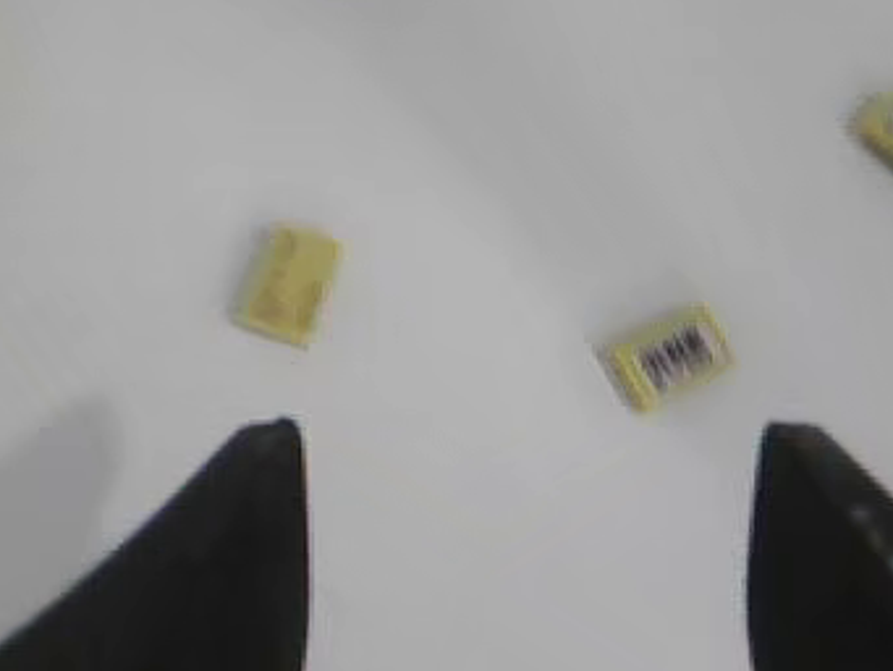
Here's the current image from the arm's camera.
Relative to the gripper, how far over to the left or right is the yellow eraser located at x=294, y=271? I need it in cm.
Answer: 6.4 cm left or so.
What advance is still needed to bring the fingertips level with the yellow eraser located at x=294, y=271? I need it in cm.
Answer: Approximately 23.5 cm.
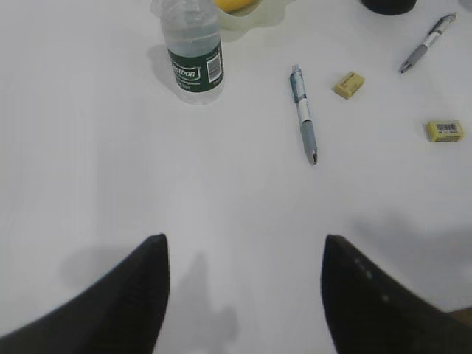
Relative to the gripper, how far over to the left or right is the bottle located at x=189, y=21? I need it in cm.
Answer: 4.9 cm left or so.
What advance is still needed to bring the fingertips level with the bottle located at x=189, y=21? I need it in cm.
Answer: Approximately 27.2 cm.
